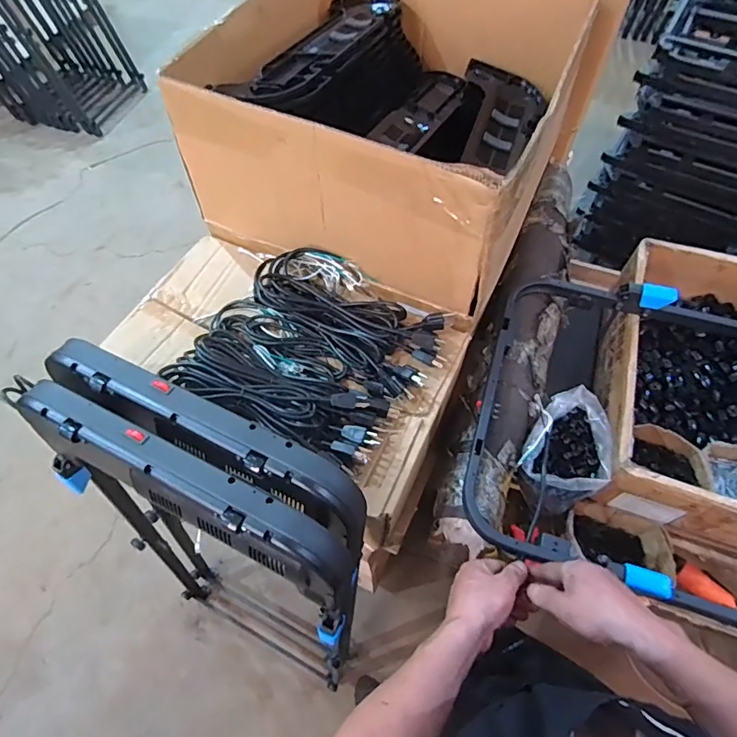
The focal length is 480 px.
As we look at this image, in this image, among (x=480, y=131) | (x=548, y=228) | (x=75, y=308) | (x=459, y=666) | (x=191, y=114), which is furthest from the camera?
(x=75, y=308)

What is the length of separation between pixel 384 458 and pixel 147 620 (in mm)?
1149

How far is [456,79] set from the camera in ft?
3.388

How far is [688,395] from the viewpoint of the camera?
0.963m

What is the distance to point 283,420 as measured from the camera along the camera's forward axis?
683mm

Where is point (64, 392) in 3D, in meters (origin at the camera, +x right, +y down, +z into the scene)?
(-0.376, 0.030, 0.595)

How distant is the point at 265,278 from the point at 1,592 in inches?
54.93

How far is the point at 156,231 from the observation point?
2.170 meters

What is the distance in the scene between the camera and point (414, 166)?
59.2 cm

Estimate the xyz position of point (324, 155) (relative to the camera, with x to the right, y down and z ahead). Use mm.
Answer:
(-60, -286, 647)

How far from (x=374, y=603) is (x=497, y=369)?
942mm

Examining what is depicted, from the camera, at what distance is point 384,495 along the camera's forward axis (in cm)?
66.8

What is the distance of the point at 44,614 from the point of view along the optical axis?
1427 millimetres

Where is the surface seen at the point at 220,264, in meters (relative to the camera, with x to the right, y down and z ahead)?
(-0.273, -0.192, 0.888)

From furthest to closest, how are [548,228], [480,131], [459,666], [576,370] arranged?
1. [576,370]
2. [548,228]
3. [480,131]
4. [459,666]

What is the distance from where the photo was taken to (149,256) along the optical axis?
214.9 cm

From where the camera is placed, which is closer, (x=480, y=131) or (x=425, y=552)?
(x=480, y=131)

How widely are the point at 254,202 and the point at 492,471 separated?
0.581 metres

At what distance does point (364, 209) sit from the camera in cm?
70.5

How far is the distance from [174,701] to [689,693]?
53.36 inches

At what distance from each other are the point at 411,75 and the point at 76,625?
1708 millimetres

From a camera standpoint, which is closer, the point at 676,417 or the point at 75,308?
the point at 676,417

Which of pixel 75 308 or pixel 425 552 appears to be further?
pixel 75 308
